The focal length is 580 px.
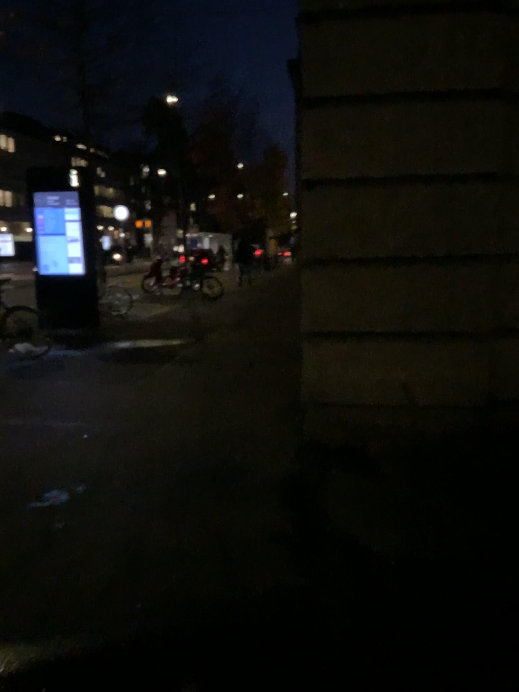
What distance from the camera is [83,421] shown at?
15.1 feet

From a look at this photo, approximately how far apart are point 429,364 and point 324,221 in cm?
120

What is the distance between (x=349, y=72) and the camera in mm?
3662

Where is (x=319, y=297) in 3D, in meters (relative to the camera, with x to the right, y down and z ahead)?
(0.41, -0.28, 3.91)

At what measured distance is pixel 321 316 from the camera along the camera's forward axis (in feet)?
12.9

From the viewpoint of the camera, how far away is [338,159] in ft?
12.4

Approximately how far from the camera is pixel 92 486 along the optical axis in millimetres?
3367

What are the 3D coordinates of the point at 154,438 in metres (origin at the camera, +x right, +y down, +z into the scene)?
(-0.76, 0.73, 4.23)

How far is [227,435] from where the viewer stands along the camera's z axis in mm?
4332

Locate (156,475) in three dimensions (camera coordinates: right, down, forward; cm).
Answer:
(-62, 84, 354)

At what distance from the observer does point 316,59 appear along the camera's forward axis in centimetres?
367

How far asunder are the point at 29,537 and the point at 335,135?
2938 mm

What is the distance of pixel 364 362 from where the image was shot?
3982mm

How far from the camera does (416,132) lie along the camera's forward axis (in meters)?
3.67
